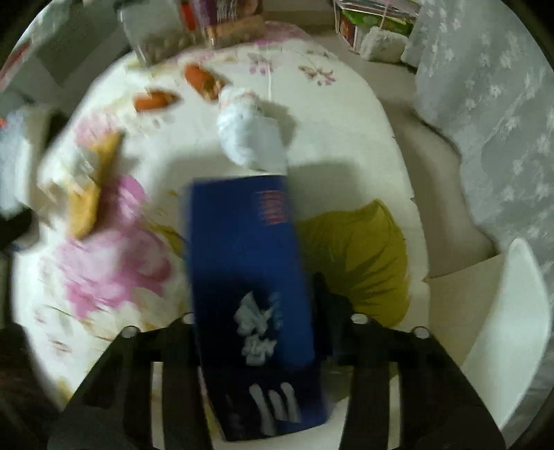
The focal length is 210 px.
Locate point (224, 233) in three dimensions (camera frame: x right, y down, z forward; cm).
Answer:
(-2.2, 0.3, 8.7)

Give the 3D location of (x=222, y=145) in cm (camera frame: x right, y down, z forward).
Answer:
(-4.1, -6.1, 15.0)

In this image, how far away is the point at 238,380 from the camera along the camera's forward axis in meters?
0.063

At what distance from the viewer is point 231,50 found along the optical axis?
0.710 feet

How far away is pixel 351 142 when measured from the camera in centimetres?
15.5

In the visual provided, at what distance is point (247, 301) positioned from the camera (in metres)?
0.078

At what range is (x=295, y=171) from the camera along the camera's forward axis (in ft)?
0.487

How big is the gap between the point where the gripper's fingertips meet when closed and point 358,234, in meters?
0.060

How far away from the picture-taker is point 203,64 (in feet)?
0.682

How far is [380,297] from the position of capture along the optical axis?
0.386 feet

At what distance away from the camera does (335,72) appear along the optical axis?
0.189m

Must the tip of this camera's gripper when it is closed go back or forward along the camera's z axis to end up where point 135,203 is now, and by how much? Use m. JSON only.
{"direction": "forward", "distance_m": 0.022}

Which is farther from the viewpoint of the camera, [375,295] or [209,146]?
[209,146]

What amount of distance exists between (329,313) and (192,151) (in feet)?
0.519

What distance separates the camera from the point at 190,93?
0.619 ft

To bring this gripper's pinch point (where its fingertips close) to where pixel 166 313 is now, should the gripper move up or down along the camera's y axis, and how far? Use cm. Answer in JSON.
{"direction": "down", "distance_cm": 2.2}

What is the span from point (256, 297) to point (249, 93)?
0.147 metres

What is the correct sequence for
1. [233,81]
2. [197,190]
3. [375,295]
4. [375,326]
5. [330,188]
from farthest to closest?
1. [233,81]
2. [330,188]
3. [375,295]
4. [197,190]
5. [375,326]

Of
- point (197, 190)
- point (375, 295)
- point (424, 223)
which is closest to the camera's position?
point (197, 190)

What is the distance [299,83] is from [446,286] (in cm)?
34.0

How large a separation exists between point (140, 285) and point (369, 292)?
0.519 ft

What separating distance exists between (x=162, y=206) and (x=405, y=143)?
563 millimetres

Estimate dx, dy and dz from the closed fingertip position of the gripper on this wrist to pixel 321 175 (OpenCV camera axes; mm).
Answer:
(31, -73, 17)

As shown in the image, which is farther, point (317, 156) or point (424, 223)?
point (424, 223)

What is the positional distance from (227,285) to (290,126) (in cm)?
13.7

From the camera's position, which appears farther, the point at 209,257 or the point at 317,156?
the point at 317,156

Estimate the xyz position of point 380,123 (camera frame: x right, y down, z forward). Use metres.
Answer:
(0.093, -0.094, 0.161)
